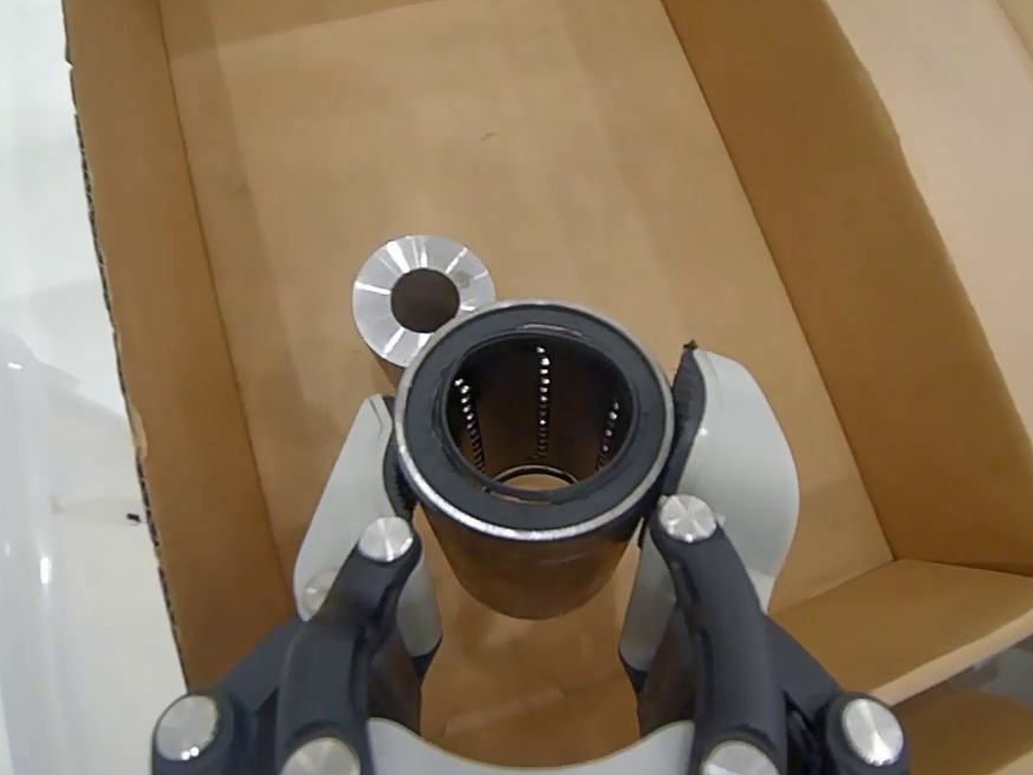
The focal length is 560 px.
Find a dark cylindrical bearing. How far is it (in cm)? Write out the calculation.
Pixel: (530, 548)
Endpoints: (427, 513), (667, 383)
Size in the image = √((667 - 427)² + (513 - 383)²) = 273 px
Physical size ≈ 5.0 cm
Distance = focal length × physical size / size in the image = 560 × 5.0 / 273 = 10.3 cm
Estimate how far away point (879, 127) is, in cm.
15.8
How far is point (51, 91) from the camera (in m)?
0.204
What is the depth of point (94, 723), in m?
0.164
